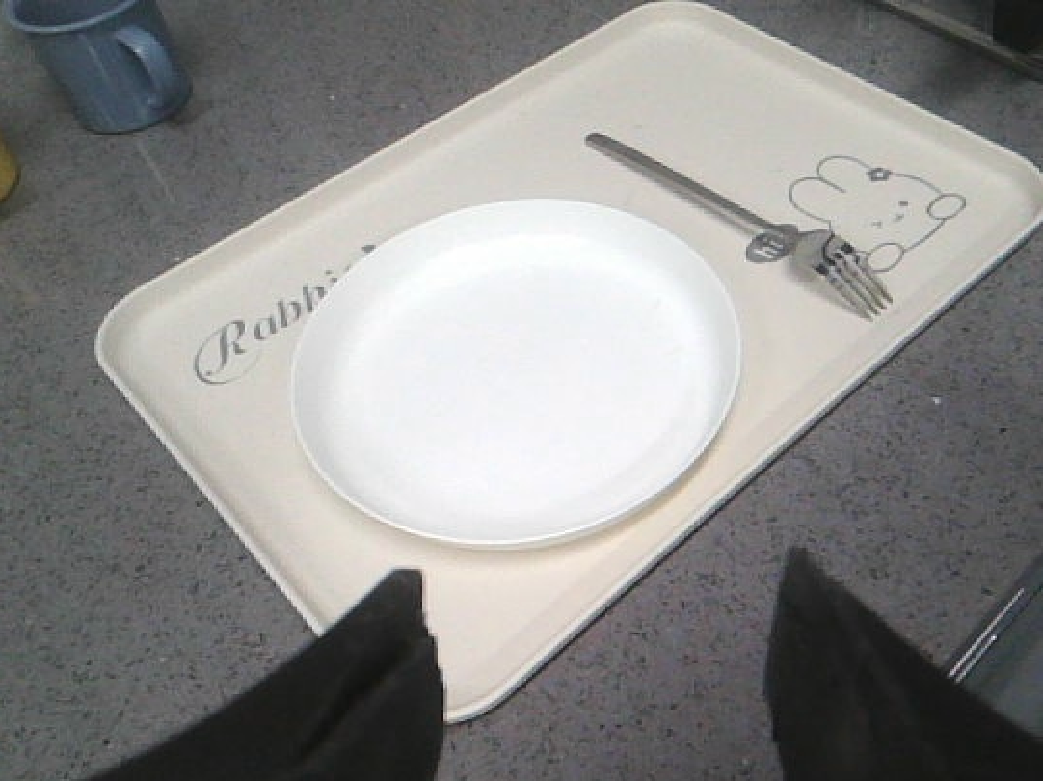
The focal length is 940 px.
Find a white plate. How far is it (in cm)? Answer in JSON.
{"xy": [519, 367], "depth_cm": 40.3}
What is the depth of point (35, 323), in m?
0.45
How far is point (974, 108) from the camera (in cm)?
48.8
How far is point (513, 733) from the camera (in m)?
0.31
